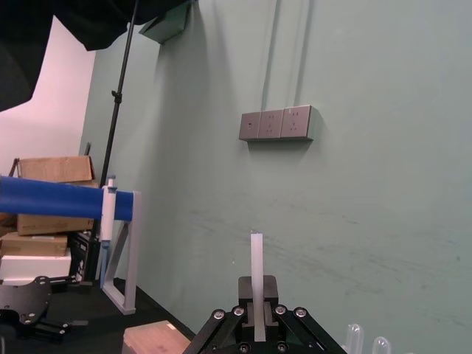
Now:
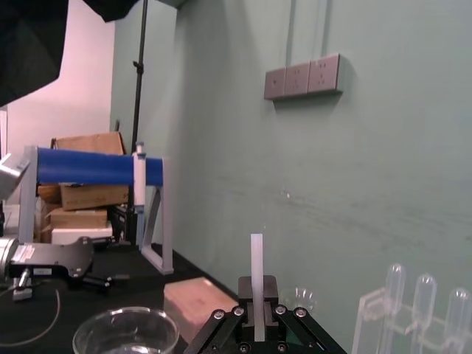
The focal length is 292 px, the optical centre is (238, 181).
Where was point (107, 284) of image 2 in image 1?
[62, 331]
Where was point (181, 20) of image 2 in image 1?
[163, 55]
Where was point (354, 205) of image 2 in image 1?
[320, 249]
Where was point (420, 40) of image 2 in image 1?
[381, 101]
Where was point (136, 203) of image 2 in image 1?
[101, 238]
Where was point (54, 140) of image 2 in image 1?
[17, 160]
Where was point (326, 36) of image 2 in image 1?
[299, 87]
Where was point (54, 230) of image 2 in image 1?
[4, 257]
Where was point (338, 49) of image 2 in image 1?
[311, 100]
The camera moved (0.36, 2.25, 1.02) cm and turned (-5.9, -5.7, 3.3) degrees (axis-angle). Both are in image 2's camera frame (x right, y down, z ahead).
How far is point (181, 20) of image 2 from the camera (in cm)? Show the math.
In image 1: (163, 55)
Lens distortion: small
Corrected for the turn = (163, 55) rotated by (5.9, 5.7, -3.3) degrees = (182, 25)
Shift in y = 25 - 20 = 5 px, too small to triangulate
Depth by eye: about 145.0 cm
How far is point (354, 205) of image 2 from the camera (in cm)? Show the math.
In image 1: (320, 249)
Lens distortion: small
Corrected for the turn = (320, 249) rotated by (5.9, 5.7, -3.3) degrees = (354, 214)
Shift in y = 214 - 205 = 9 px, too small to triangulate
Depth by eye: about 70.3 cm
